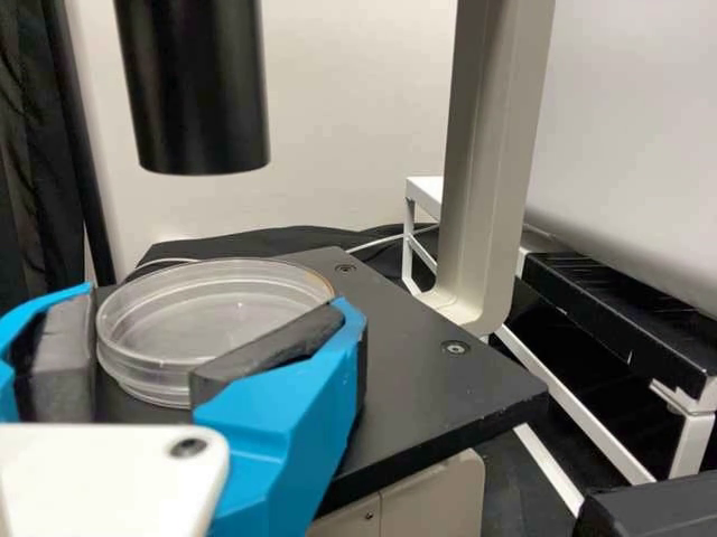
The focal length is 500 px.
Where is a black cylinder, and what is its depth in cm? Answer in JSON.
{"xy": [196, 91], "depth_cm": 15.6}
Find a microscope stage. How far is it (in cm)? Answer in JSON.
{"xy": [426, 375], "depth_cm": 19.8}
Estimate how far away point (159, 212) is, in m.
0.81
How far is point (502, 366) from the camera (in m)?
0.20
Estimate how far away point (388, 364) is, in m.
0.20
